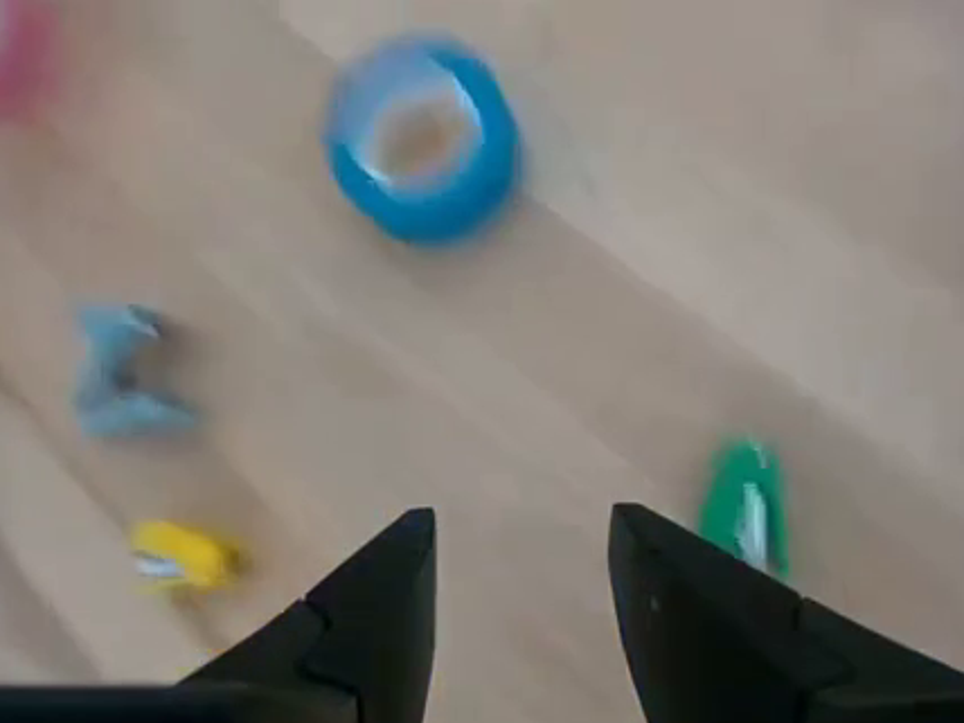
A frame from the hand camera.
Figure out the distance from the fingertips to the light-blue tape roll located at [422, 138]. I need it in mm. No need to be exact.
Answer:
197 mm
Does the grey staple remover located at [109, 368] appear on the left or right relative to the tool tip?
Answer:
left
Distance the end effector must still advance to come level with the grey staple remover located at [109, 368] (mm)? No need to be exact.
Answer:
165 mm
